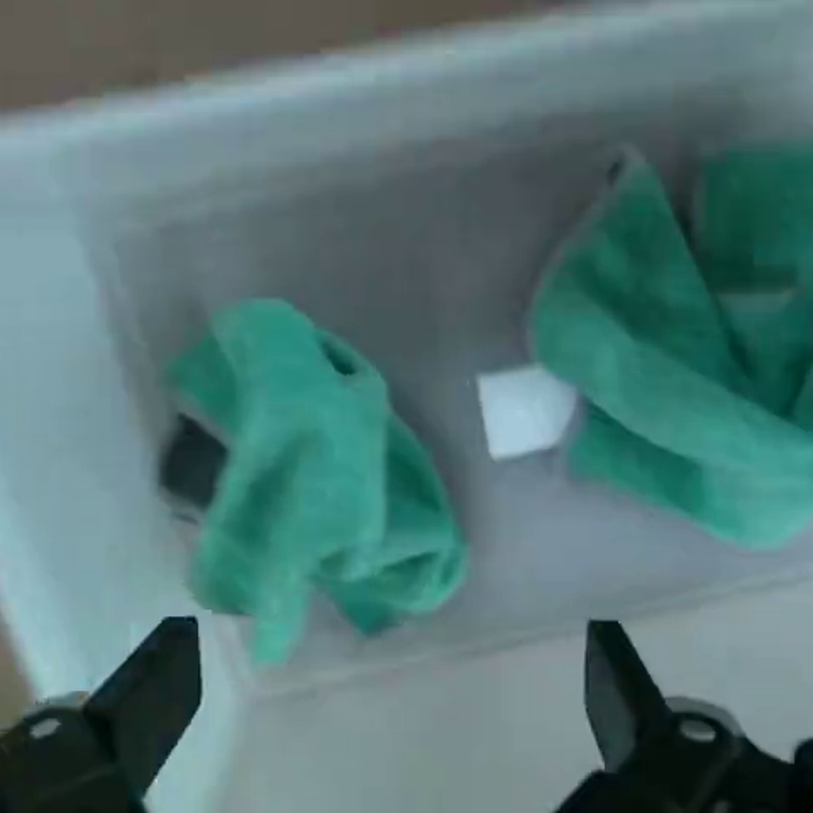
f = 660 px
- the box at pixel (x=446, y=669) separation from fingertips (mm): 153
